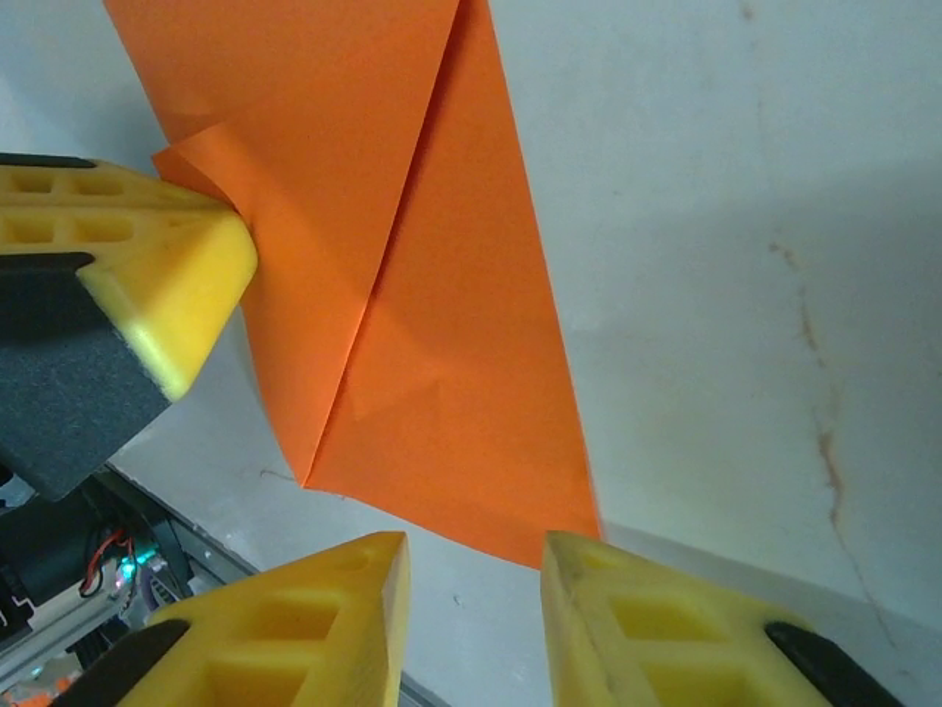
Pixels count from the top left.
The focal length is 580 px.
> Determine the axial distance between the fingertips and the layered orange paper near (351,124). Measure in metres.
The layered orange paper near (351,124) is 0.036m ahead.
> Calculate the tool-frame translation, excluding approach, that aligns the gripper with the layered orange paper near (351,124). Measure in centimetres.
Move 2.2cm to the left and 6.3cm up.
